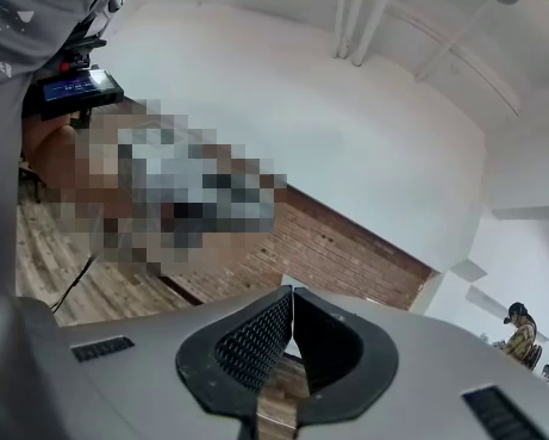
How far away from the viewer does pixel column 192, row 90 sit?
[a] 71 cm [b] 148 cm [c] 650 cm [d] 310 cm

[b] 148 cm

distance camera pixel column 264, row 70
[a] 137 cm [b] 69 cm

[a] 137 cm

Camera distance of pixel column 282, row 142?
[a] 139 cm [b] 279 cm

[a] 139 cm

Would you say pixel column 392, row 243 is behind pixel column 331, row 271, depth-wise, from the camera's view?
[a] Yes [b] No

[b] No

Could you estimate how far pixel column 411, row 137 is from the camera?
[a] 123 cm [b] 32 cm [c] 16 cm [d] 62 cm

[a] 123 cm

